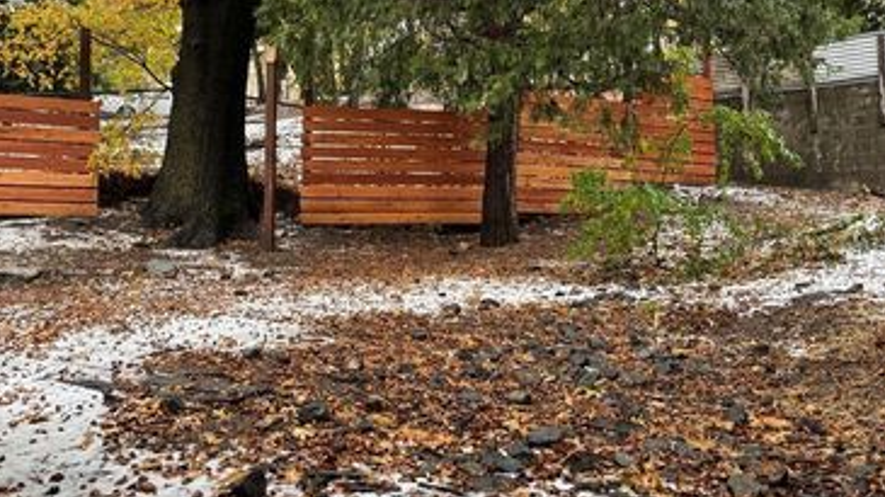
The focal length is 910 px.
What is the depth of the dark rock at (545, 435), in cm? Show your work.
Edges: (525, 439), (564, 434)
Actual span ≈ 15.4 cm
Span in the image = √((564 − 525)² + (439 − 434)²) = 39 px
Depth = focal length × actual span ÷ span in the image = 910 × 15.4 ÷ 39 = 359.3 cm
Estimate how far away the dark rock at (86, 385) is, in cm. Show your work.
Edges: (62, 378), (115, 403)
Actual span ≈ 27.4 cm
Span in the image = √((115 − 62)² + (403 − 378)²) = 59 px
Depth = focal length × actual span ÷ span in the image = 910 × 27.4 ÷ 59 = 422.6 cm
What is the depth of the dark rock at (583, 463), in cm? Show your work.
Edges: (565, 462), (601, 461)
Actual span ≈ 13.3 cm
Span in the image = √((601 − 565)² + (462 − 461)²) = 36 px
Depth = focal length × actual span ÷ span in the image = 910 × 13.3 ÷ 36 = 336.2 cm
